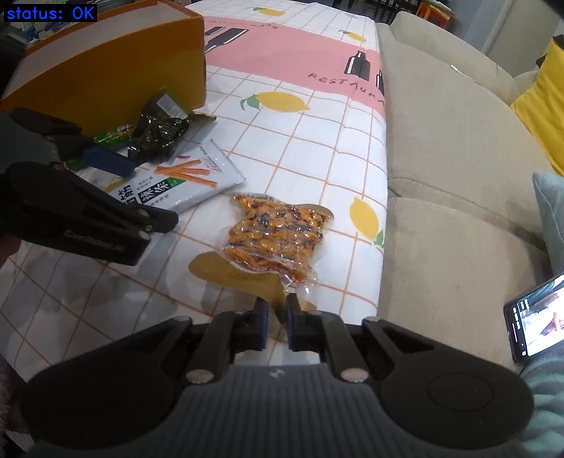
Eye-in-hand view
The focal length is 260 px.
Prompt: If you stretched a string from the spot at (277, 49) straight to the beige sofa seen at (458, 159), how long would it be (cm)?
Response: 35.7cm

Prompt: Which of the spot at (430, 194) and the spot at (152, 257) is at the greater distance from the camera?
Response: The spot at (430, 194)

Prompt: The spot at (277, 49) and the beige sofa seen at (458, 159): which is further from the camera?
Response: The spot at (277, 49)

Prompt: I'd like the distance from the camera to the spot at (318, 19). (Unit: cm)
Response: 54.2cm

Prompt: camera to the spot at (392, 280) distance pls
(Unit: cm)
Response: 22.1cm

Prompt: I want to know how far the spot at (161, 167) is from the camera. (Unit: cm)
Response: 21.6cm

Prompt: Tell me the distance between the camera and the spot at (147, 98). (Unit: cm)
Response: 22.4cm

